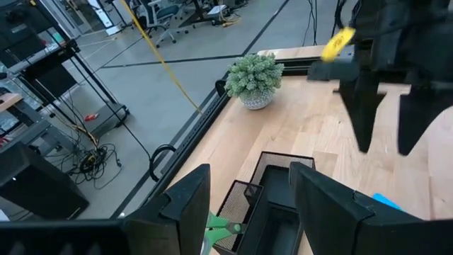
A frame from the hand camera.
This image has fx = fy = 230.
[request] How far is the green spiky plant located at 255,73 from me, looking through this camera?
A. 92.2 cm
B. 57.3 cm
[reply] B. 57.3 cm
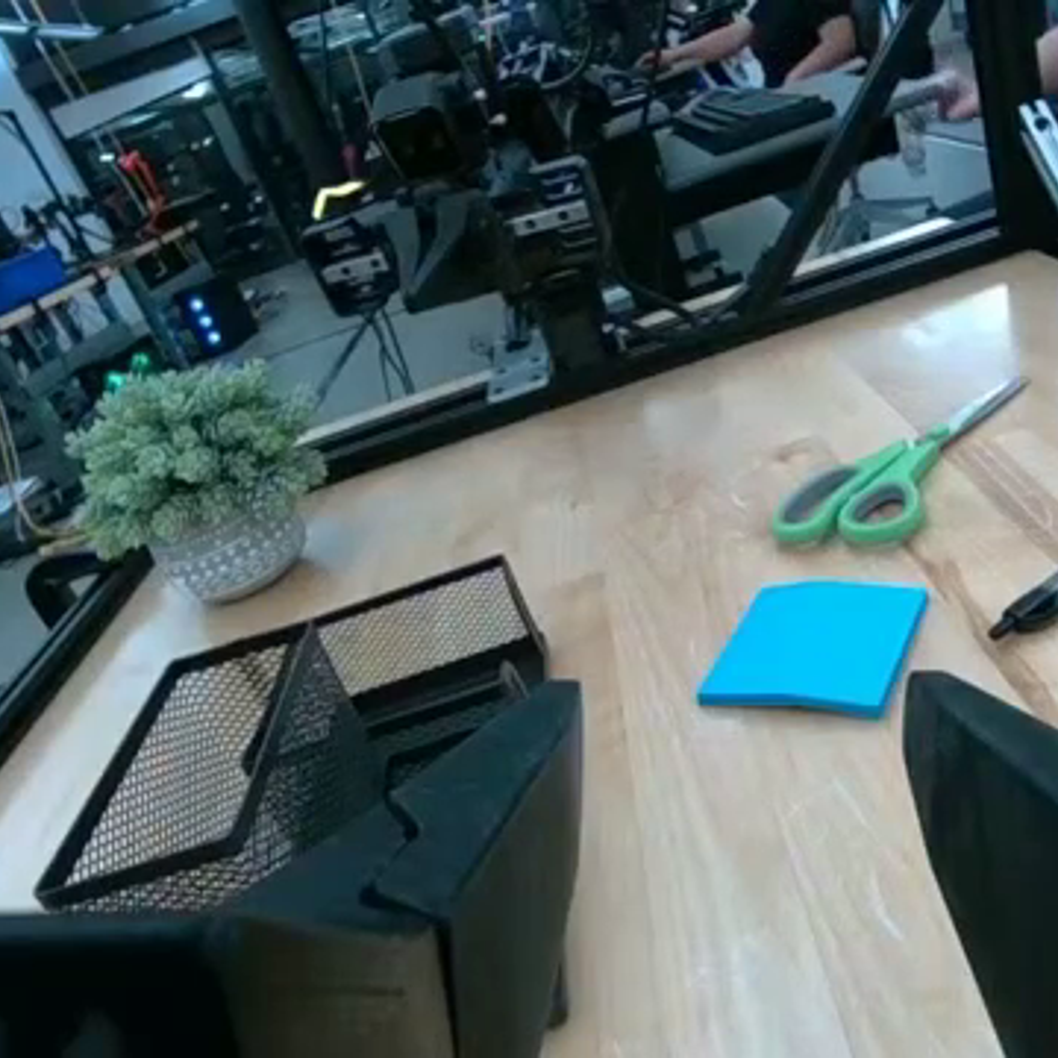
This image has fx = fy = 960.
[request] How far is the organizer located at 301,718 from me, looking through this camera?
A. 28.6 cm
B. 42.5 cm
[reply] A. 28.6 cm
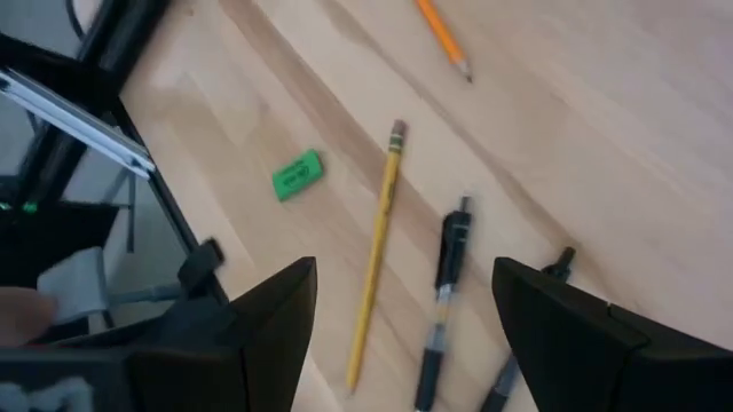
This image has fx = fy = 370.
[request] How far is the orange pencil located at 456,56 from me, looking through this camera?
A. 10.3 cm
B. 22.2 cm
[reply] B. 22.2 cm
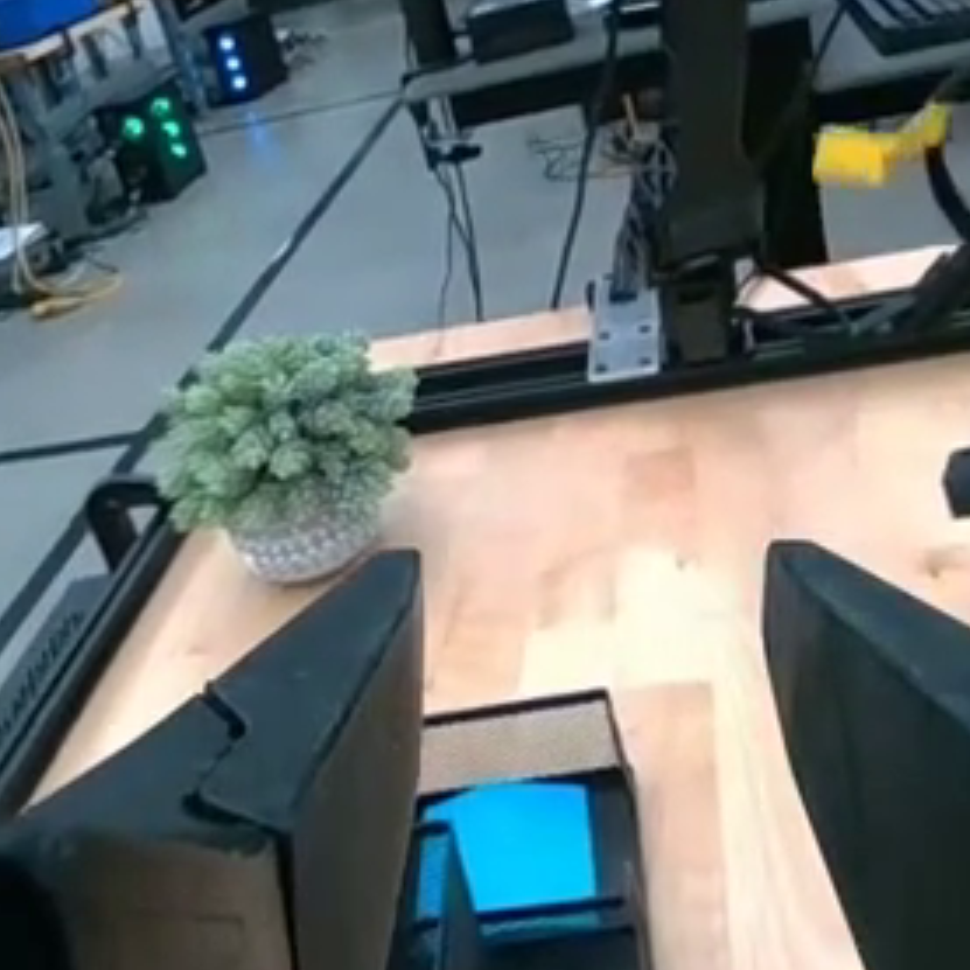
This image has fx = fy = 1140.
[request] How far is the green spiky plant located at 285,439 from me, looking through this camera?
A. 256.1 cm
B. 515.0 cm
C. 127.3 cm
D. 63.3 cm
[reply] D. 63.3 cm
